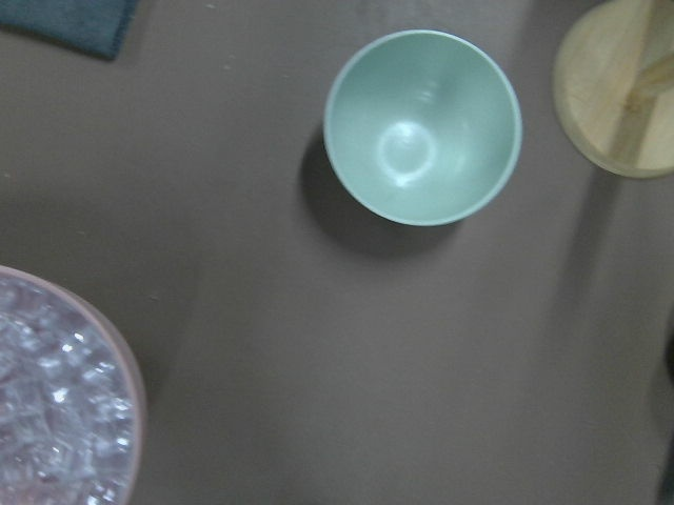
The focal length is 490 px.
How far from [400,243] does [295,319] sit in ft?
0.331

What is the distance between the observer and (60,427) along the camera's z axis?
1.007ft

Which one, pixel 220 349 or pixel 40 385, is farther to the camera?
pixel 220 349

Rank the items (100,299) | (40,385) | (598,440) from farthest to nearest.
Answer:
(598,440) > (100,299) > (40,385)

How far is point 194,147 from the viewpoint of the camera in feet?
1.218

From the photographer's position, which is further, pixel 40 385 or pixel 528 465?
pixel 528 465

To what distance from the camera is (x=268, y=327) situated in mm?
370

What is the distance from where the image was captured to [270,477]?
1.198 feet

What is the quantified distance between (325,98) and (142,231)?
0.174 meters

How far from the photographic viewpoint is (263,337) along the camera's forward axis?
1.212ft

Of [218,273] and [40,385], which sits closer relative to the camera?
[40,385]

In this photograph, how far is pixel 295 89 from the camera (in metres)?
0.380

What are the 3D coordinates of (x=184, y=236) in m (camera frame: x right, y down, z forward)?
(-0.116, -0.011, 0.368)

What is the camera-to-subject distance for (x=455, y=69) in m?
0.350

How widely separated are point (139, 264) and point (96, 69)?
151 mm

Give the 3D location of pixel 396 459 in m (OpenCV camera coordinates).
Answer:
(0.045, 0.160, 0.374)

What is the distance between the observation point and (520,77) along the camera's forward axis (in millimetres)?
396

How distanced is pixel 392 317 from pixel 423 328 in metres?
0.027

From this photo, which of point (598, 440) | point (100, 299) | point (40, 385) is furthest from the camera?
point (598, 440)

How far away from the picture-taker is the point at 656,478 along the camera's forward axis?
392mm

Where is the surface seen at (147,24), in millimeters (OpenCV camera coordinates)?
(-146, -173, 372)

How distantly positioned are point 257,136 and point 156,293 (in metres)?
0.141

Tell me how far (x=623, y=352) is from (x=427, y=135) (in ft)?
0.780
